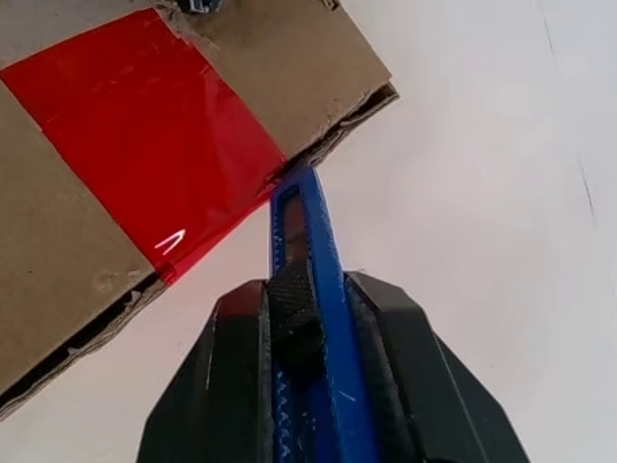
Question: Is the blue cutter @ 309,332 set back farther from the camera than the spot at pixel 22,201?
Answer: no

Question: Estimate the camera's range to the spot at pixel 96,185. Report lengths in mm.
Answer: 109 mm

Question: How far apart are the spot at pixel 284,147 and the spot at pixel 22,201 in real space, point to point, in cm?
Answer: 6.1 cm

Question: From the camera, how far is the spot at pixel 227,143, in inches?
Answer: 5.0 in

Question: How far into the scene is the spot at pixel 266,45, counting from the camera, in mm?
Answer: 140 mm

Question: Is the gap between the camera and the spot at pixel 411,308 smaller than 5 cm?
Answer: no

